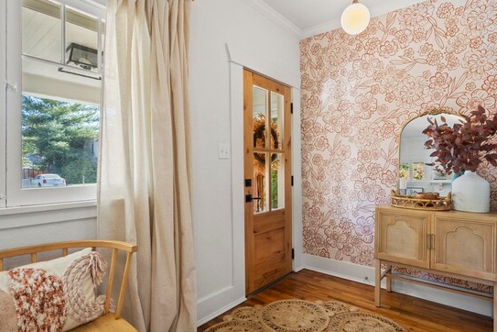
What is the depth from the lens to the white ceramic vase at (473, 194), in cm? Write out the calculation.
Edge pixels: (470, 170), (470, 212)
Physical size parallel to the image plane ≈ 31.1 cm
Apparent size = 212 - 170 = 42 px
Focal length ≈ 290 px
Distance = focal length · physical size / apparent size = 290 · 31.1 / 42 = 214.7 cm
